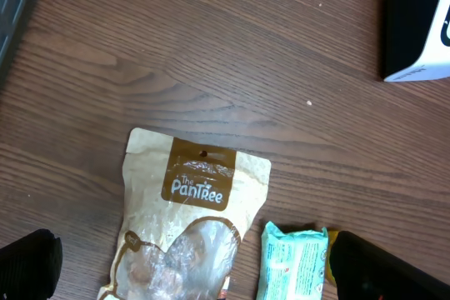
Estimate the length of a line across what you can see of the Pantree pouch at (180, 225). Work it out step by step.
True size ≈ 12.5 cm
Endpoints: (124, 215), (240, 237)
Size in pixels = √((240 - 124)² + (237 - 215)²) = 118 px
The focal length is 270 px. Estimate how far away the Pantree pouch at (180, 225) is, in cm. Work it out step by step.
Distance = focal length · true size / size in pixels = 270 · 12.5 / 118 = 28.6 cm
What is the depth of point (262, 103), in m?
0.30
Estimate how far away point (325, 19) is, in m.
0.31
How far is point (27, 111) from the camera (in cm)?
27.3
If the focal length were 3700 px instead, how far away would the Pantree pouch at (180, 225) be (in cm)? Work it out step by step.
Distance = focal length · true size / size in pixels = 3700 · 12.5 / 118 = 391.9 cm
